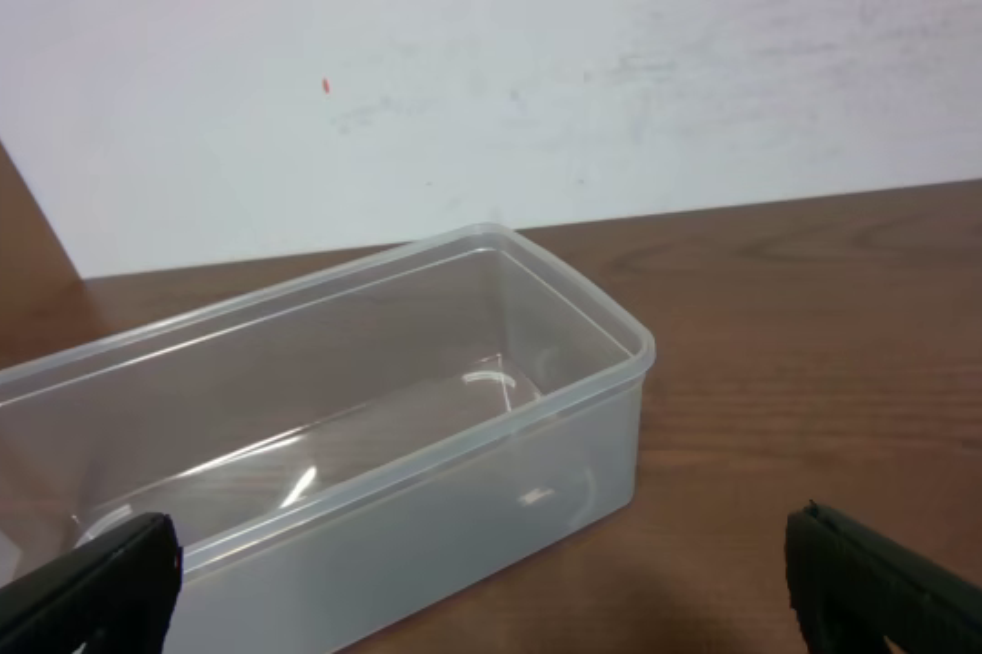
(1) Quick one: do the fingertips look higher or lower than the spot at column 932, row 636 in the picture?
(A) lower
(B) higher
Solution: B
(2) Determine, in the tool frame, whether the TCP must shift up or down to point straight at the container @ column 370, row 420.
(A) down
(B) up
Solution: A
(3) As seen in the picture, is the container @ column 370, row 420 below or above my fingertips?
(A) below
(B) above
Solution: B
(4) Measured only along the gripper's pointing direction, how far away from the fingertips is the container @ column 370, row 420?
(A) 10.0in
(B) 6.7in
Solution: A
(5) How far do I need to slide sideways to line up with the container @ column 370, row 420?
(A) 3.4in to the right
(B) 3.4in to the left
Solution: B
